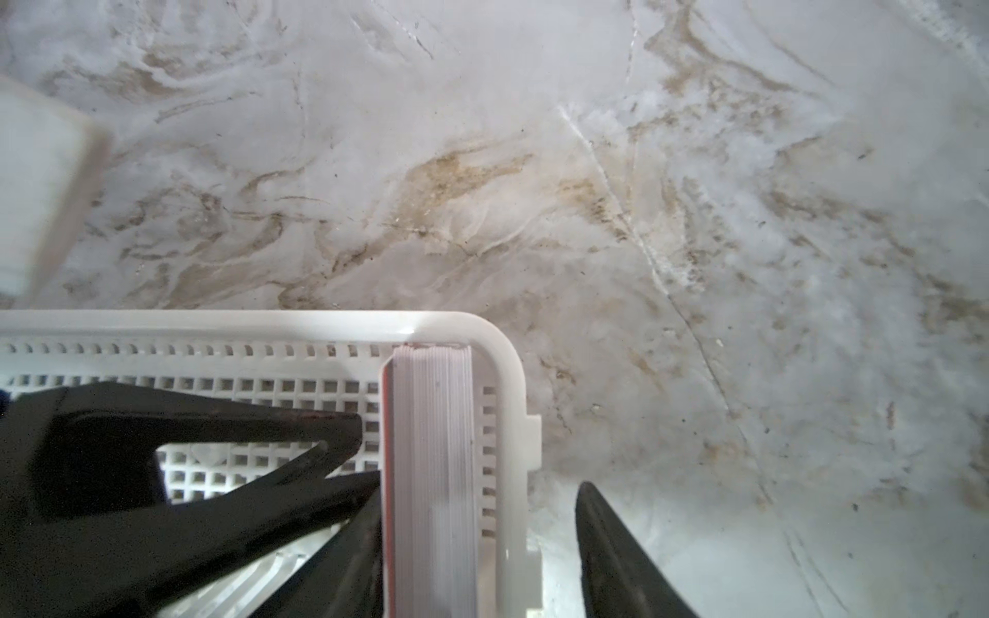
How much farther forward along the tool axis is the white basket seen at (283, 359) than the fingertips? 0.064 metres
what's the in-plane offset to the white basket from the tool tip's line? 0.086 metres left; 0.001 metres up
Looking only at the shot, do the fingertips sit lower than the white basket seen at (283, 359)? yes
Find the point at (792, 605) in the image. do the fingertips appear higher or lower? higher
